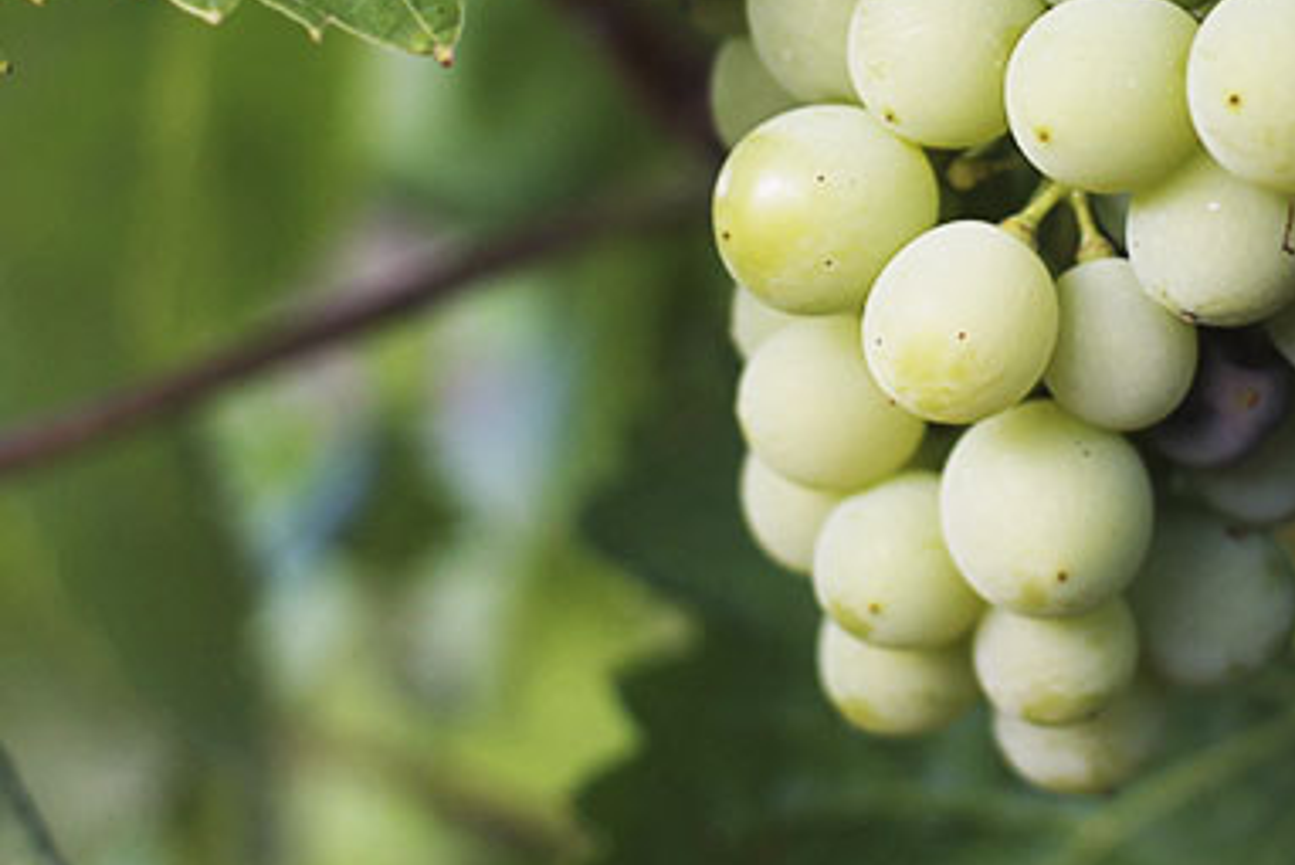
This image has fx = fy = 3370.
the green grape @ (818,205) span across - 16 mm
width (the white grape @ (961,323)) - 14 mm
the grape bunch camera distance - 239 mm
